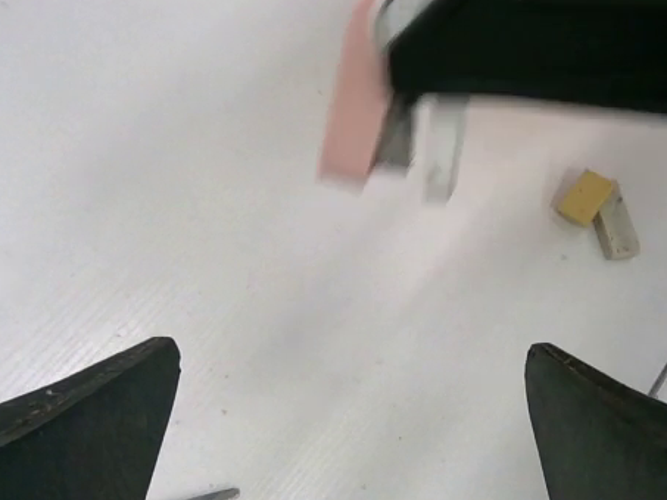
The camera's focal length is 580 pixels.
For this image, determine the depth of point column 505, row 141. (Unit: cm) Answer: Point column 505, row 141 sits about 39.1 centimeters away.
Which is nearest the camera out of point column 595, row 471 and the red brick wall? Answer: This image doesn't seem to have a red brick wall in it.
Give a pixel on the beige eraser, and its distance along the optical axis in cm. Answer: column 582, row 193, 36.3 centimeters
